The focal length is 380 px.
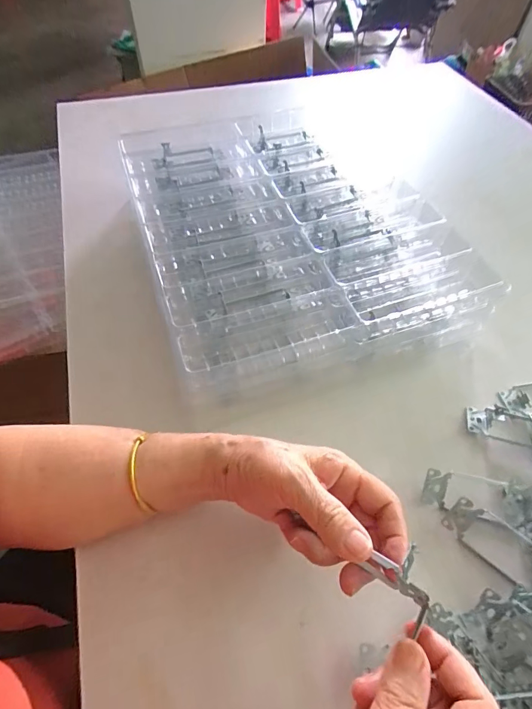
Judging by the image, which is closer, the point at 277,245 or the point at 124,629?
the point at 124,629

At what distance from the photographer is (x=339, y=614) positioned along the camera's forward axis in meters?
0.303

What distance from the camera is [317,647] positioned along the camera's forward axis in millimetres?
294

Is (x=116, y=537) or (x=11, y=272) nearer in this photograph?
(x=116, y=537)

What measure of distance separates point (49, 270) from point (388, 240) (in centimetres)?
52.3

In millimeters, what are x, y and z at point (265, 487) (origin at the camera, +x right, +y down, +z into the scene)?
(-1, 94, 272)

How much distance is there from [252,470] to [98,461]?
0.126 m

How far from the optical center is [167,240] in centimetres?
47.2

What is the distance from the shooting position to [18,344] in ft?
2.177

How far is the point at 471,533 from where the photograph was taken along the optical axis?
33.7 cm

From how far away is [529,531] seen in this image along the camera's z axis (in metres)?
0.339

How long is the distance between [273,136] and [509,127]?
49.5cm

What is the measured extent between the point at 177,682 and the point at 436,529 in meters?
0.242

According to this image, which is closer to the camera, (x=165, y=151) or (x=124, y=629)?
(x=124, y=629)

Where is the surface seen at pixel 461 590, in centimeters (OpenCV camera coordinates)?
(16.2, 19.5, 31.7)

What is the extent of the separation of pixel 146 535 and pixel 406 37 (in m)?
2.845

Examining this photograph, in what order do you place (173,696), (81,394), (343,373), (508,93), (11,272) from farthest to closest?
(508,93) > (11,272) > (81,394) > (343,373) > (173,696)

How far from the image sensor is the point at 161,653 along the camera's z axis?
0.297 meters

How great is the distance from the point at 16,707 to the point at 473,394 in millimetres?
438

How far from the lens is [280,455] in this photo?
276 millimetres

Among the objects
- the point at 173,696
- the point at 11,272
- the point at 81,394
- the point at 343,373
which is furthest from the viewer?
the point at 11,272

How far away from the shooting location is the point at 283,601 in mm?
311

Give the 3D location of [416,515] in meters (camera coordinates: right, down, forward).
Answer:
(0.137, 0.147, 0.349)
